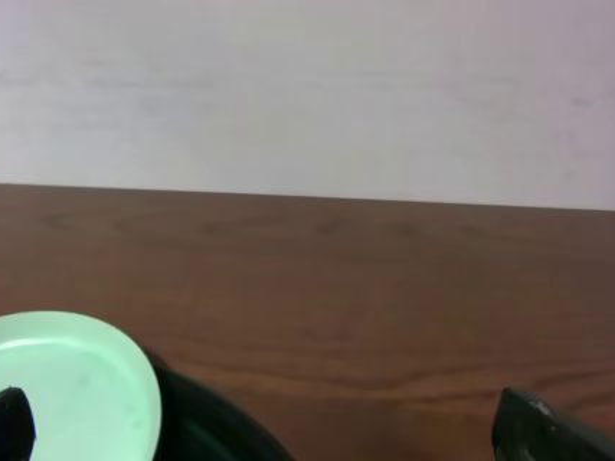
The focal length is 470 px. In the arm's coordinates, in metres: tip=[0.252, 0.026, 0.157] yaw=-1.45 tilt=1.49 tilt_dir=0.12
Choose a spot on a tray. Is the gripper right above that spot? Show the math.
Tray: pixel (216, 431)
Spot straight below the gripper: below the image
Offset right in the image ≈ -0.031 m
Offset up in the image ≈ 0.136 m
Image right, in the arm's axes = (cos(yaw), sin(yaw)) = (cos(-1.45), sin(-1.45)) = (0.121, -0.993)
Image up, in the arm's axes = (-sin(yaw), cos(yaw)) = (0.993, 0.121)
Move = offset right × image right + offset up × image up = -0.031 × (0.121, -0.993) + 0.136 × (0.993, 0.121) = (0.131, 0.047) m
Target = tip + move = (0.252, 0.026) + (0.131, 0.047) = (0.383, 0.073) m
Distance to move = √(0.131² + 0.047²) = 0.139 m
Lined up (within 0.02 m)? 0.139 ≥ 0.02, so no
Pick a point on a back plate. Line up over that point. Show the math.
Back plate: pixel (58, 396)
Spot straight below the gripper: below the image
Offset right in the image ≈ -0.134 m
Offset up in the image ≈ 0.152 m
Image right, in the arm's axes = (cos(yaw), sin(yaw)) = (cos(-1.45), sin(-1.45)) = (0.121, -0.993)
Image up, in the arm's axes = (-sin(yaw), cos(yaw)) = (0.993, 0.121)
Move = offset right × image right + offset up × image up = -0.134 × (0.121, -0.993) + 0.152 × (0.993, 0.121) = (0.135, 0.151) m
Target = tip + move = (0.252, 0.026) + (0.135, 0.151) = (0.387, 0.177) m
Distance to move = √(0.135² + 0.151²) = 0.203 m
Already lined up (within 0.02 m)? 0.203 ≥ 0.02, so no
